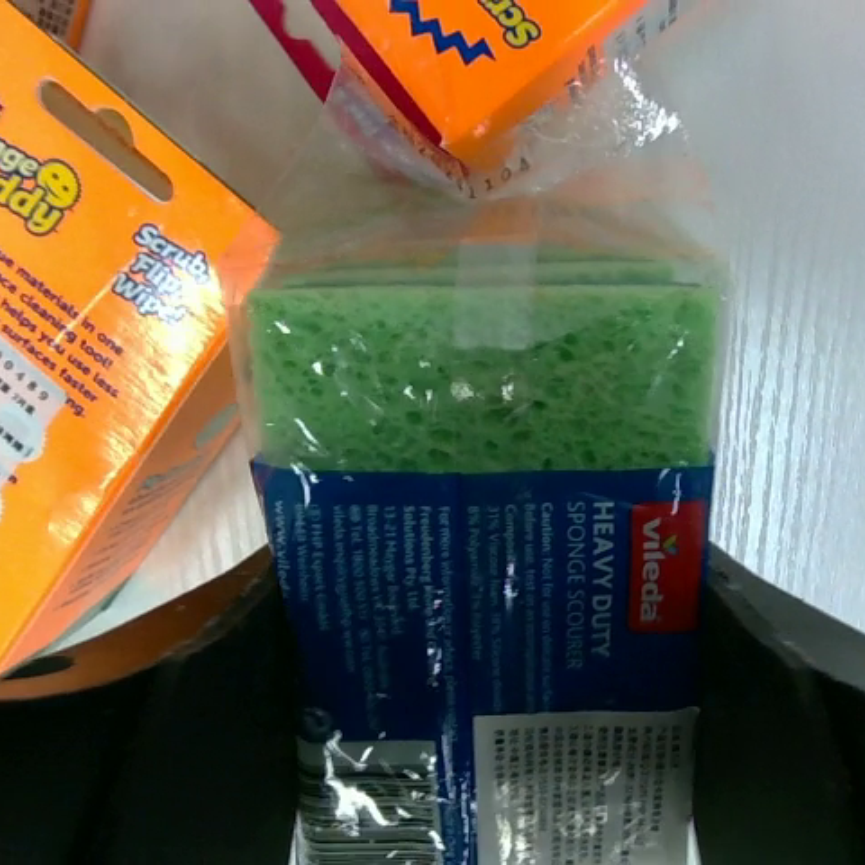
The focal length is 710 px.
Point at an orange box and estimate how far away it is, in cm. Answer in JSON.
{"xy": [87, 409], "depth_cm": 13.3}
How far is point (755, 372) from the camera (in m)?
0.167
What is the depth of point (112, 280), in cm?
12.6
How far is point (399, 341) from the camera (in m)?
0.091
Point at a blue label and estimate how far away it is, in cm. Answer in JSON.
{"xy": [451, 599], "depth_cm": 9.9}
